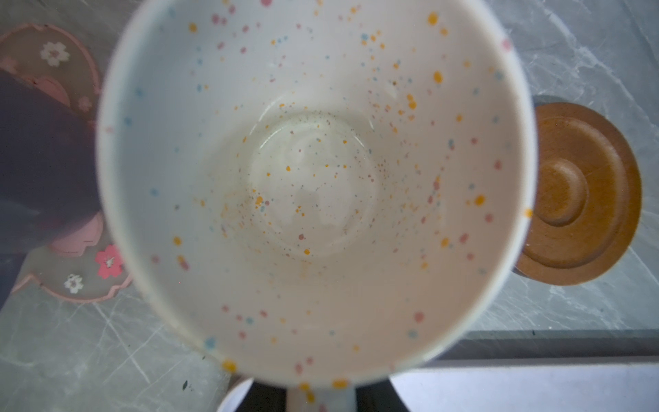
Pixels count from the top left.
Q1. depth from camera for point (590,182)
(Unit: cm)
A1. Point (590,182) has a depth from the camera of 15 cm.

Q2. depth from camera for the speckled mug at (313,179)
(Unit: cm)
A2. The speckled mug at (313,179) has a depth from the camera of 13 cm.

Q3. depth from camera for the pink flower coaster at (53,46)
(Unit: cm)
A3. The pink flower coaster at (53,46) has a depth from the camera of 14 cm.

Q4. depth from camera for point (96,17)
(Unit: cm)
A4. Point (96,17) has a depth from the camera of 14 cm.

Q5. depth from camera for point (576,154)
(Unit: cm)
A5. Point (576,154) has a depth from the camera of 15 cm.

